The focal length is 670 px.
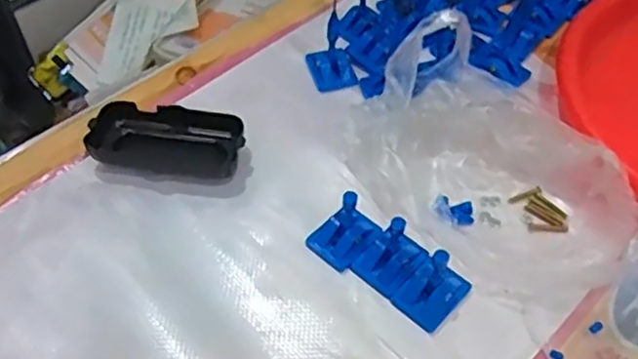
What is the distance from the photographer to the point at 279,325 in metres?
0.422

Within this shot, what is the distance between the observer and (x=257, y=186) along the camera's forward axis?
49.0 centimetres

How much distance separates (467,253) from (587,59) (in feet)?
0.698

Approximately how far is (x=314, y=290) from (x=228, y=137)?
13.7cm

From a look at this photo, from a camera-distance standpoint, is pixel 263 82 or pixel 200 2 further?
pixel 200 2

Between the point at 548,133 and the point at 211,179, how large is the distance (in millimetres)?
241

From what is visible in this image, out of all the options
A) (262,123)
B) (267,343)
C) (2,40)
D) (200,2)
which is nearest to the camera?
(267,343)

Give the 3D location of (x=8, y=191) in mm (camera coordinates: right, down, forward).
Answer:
(-224, 9, 483)

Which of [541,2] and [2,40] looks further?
[2,40]

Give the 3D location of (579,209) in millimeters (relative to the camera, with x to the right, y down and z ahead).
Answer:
(184, 21, 472)

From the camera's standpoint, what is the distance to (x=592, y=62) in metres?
0.545

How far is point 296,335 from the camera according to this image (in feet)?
1.372

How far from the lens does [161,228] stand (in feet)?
1.525

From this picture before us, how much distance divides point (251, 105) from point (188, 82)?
0.184ft

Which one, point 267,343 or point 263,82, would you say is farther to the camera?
point 263,82

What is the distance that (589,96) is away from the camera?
52.0 centimetres

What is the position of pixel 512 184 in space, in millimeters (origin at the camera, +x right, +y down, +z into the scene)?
(141, 4, 489)

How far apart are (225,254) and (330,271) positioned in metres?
0.072

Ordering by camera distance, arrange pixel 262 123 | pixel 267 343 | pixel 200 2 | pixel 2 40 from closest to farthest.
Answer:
1. pixel 267 343
2. pixel 262 123
3. pixel 200 2
4. pixel 2 40

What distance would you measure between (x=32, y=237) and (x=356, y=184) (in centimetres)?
22.7

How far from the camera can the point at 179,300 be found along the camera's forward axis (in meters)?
0.429

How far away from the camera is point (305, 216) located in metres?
0.475

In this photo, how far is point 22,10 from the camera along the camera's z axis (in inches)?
47.99
